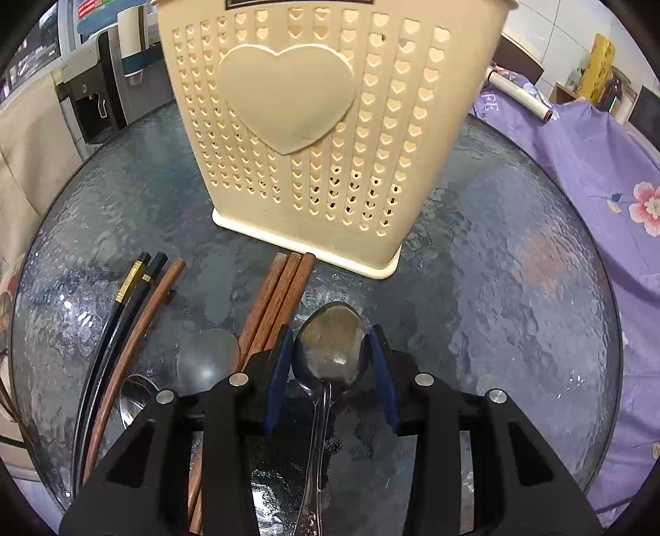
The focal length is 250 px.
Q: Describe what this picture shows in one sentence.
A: A black two-fingered gripper is positioned around a metal spoon on a round, textured glass table, with black and brown chopsticks, other spoons and a cream perforated holder with a heart on it nearby.
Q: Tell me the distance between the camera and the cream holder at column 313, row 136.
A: approximately 9.1 centimeters
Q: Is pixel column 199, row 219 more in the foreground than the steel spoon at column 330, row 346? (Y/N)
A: N
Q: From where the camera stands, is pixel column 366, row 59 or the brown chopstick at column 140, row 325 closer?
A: pixel column 366, row 59
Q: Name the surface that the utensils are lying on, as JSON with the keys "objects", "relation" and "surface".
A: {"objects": "utensils", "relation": "on", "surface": "round glass tabletop"}
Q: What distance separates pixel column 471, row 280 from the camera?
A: approximately 16.2 centimeters
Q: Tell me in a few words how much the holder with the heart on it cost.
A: Can't tell from a photo.
